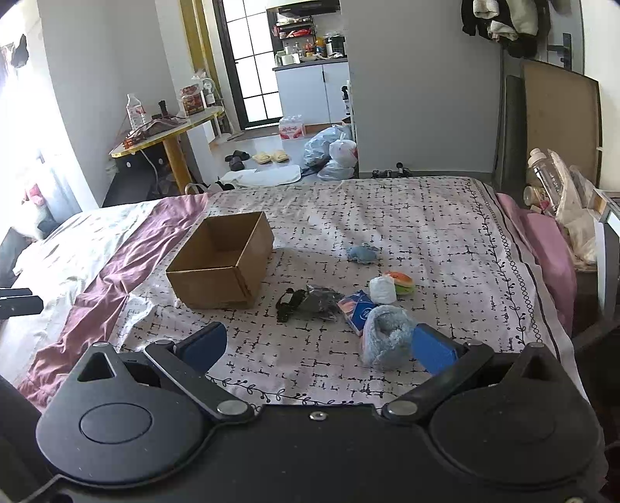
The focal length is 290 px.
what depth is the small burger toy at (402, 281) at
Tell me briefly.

18.9 inches or so.

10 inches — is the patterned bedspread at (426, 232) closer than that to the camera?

no

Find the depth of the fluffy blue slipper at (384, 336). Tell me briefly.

It's 15.0 inches away.

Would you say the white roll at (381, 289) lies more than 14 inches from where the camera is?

yes

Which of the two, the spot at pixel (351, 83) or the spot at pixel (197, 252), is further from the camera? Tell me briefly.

I'd go with the spot at pixel (351, 83).

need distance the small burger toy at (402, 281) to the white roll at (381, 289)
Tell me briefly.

Around 1.9 inches.

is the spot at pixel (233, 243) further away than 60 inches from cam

no

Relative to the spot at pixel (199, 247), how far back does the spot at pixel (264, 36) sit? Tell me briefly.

77.5 inches behind.

